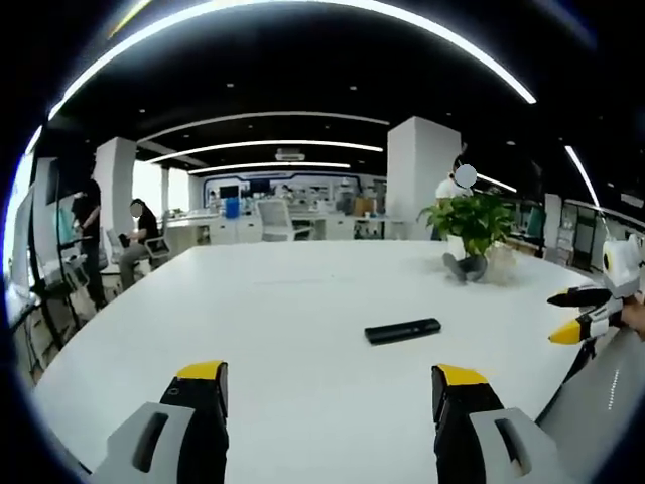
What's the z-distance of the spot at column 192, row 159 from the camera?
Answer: 4.254 m
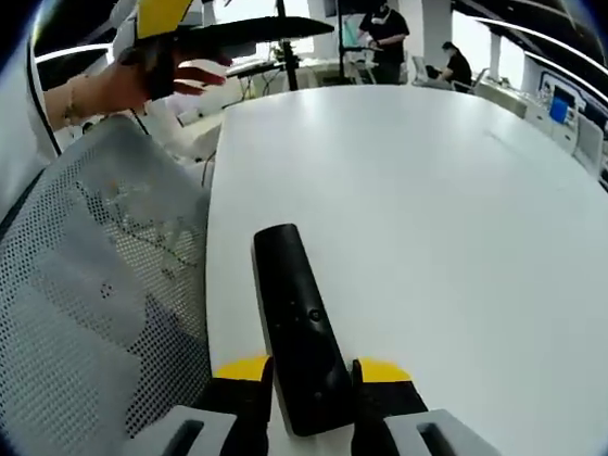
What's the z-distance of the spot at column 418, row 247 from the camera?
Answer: 0.173 m
